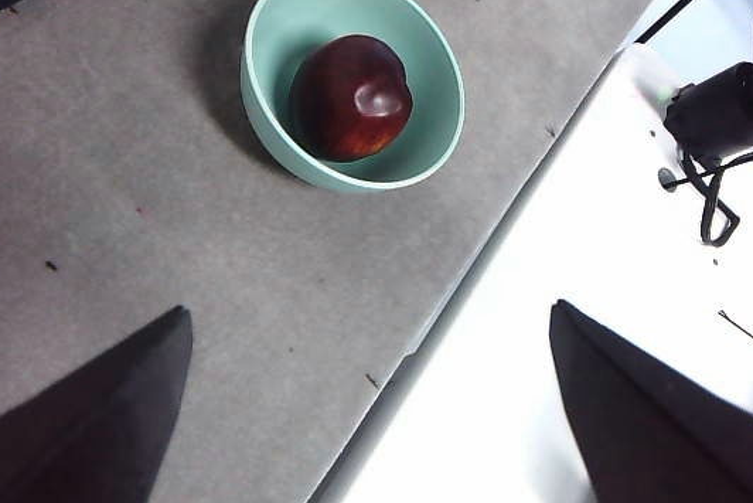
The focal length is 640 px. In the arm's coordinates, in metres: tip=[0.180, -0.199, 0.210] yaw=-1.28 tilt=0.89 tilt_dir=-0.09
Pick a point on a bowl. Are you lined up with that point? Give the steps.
Bowl: at (313, 6)
Where the gripper would land, going straight down: (193, 412)
Gap right in the image ≈ 0.032 m
Gap up in the image ≈ 0.202 m
Image right, in the arm's axes = (cos(yaw), sin(yaw)) = (cos(-1.28), sin(-1.28)) = (0.287, -0.958)
Image up, in the arm's axes = (-sin(yaw), cos(yaw)) = (0.958, 0.287)
Move = gap right × image right + gap up × image up = 0.032 × (0.287, -0.958) + 0.202 × (0.958, 0.287) = (0.203, 0.027) m
Target = tip + move = (0.180, -0.199) + (0.203, 0.027) = (0.383, -0.172) m
Distance to move = √(0.203² + 0.027²) = 0.205 m
Lined up (within 0.02 m)? 0.205 ≥ 0.02, so no
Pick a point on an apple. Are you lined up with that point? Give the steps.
Apple: at (351, 98)
Where the gripper would land, going straight down: (193, 412)
Gap right in the image ≈ 0.048 m
Gap up in the image ≈ 0.139 m
Image right, in the arm's axes = (cos(yaw), sin(yaw)) = (cos(-1.28), sin(-1.28)) = (0.287, -0.958)
Image up, in the arm's axes = (-sin(yaw), cos(yaw)) = (0.958, 0.287)
Move = gap right × image right + gap up × image up = 0.048 × (0.287, -0.958) + 0.139 × (0.958, 0.287) = (0.147, -0.006) m
Target = tip + move = (0.180, -0.199) + (0.147, -0.006) = (0.327, -0.205) m
Distance to move = √(0.147² + (-0.006)²) = 0.147 m
Lined up (within 0.02 m)? 0.147 ≥ 0.02, so no
